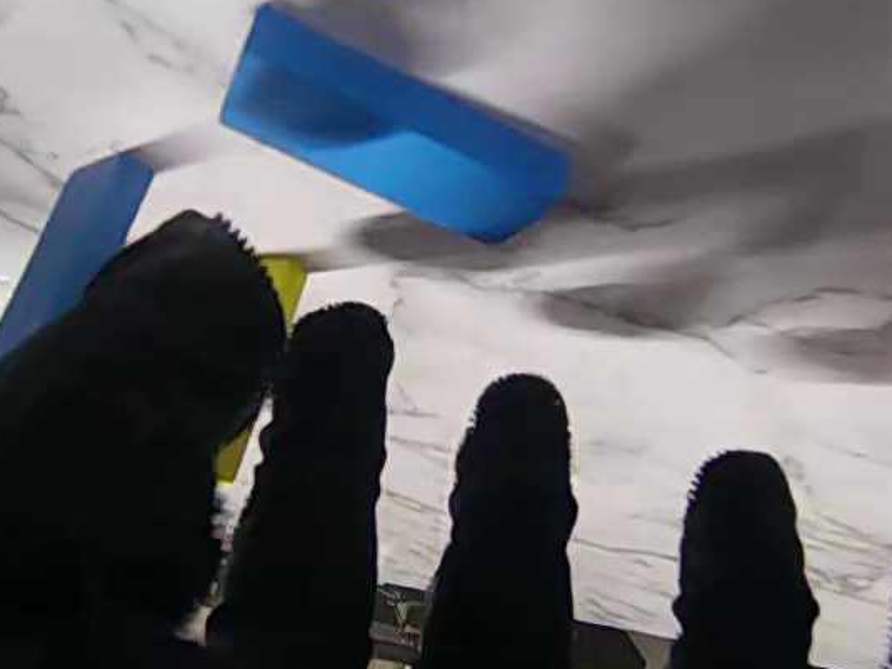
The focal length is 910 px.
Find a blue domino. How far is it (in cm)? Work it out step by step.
Location: (320, 102)
Edge pixels: (241, 60), (543, 212)
Span in pixels = √((543 − 241)² + (212 − 60)²) = 338 px
Real span ≈ 4.3 cm
Depth = focal length × real span / span in pixels = 910 × 4.3 / 338 = 11.6 cm
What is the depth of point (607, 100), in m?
0.11
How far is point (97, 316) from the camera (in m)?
0.08
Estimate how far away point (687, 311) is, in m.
0.15
